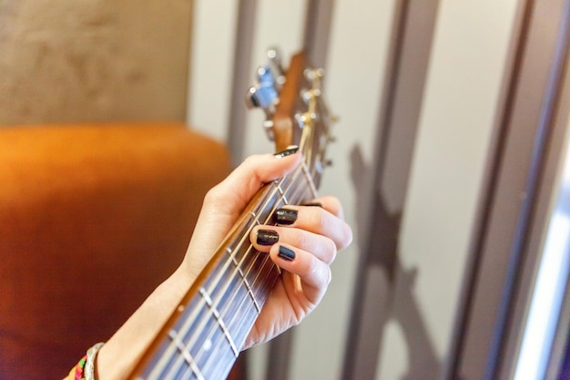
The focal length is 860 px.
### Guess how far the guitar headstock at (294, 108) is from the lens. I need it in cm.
The camera is 68.5 cm from the guitar headstock at (294, 108).

